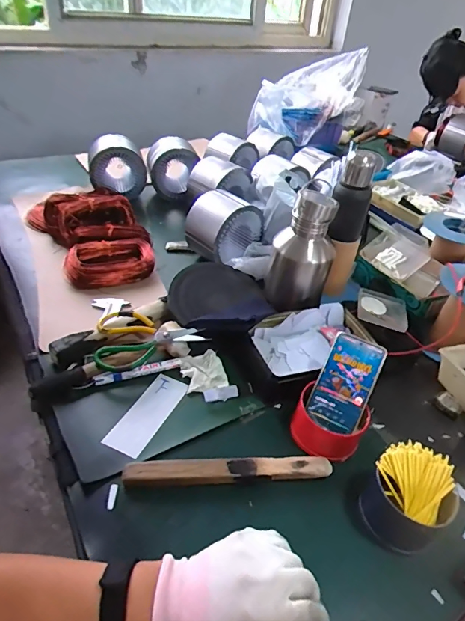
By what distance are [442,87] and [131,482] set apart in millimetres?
1783

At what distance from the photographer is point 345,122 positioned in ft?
4.75

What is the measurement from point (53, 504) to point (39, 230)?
0.84 meters

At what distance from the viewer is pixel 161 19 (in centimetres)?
154.5

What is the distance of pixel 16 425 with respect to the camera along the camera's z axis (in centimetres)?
152.3

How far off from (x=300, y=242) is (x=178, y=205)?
59.1 centimetres

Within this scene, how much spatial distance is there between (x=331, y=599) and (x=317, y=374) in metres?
0.29

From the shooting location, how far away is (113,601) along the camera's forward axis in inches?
13.57

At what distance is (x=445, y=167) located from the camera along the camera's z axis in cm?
137.0

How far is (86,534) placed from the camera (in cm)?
50.2

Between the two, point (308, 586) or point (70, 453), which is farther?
point (70, 453)

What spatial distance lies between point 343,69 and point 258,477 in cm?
145.2

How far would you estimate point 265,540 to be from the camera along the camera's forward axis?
1.176 ft

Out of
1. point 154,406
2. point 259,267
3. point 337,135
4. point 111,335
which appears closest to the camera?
point 154,406

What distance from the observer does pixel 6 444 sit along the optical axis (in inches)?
59.09

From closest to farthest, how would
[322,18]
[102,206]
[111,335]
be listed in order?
[111,335] < [102,206] < [322,18]

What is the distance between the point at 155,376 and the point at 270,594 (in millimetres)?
433

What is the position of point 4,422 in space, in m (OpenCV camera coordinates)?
(-0.824, 0.403, 1.500)

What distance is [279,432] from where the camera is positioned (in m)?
0.64

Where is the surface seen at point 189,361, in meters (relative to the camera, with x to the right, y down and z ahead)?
(-0.075, 0.090, 0.729)

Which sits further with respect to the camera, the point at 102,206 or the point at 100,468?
the point at 102,206

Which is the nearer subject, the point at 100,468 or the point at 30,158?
the point at 100,468

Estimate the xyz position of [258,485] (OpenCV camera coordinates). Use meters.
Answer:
(0.035, 0.234, 0.558)
